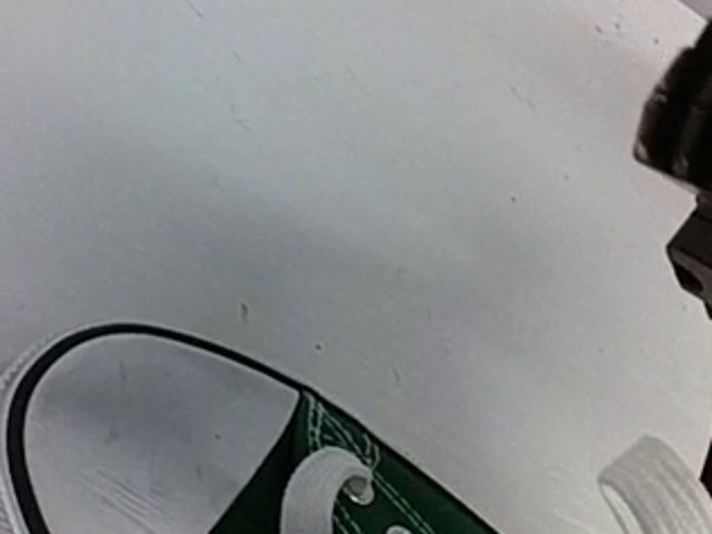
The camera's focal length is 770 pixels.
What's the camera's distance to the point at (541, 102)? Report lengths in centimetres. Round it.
Roughly 37 cm.
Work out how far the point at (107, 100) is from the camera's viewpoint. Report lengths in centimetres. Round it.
I'd say 25 cm.
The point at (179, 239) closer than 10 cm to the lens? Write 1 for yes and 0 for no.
0
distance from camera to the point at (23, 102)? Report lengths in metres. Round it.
It's roughly 0.24 m from the lens.
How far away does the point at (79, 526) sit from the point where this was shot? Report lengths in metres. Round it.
Approximately 0.13 m.
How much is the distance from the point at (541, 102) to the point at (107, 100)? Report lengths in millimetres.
About 213 mm.
